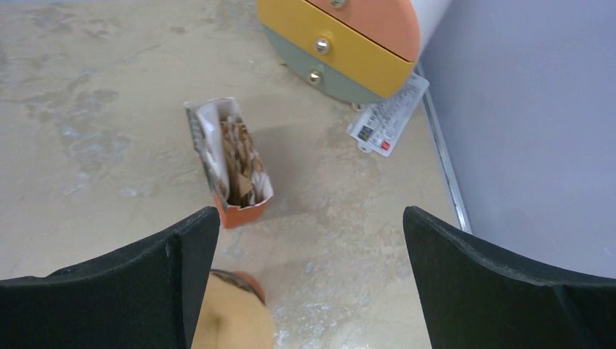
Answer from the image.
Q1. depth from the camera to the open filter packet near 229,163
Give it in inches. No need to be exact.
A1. 14 in

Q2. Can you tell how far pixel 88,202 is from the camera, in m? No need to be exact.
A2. 0.45 m

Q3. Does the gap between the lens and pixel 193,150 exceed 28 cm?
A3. yes

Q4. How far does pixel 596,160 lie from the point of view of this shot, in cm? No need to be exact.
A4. 33 cm

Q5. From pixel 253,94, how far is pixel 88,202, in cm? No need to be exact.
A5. 29 cm

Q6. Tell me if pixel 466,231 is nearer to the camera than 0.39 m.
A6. no

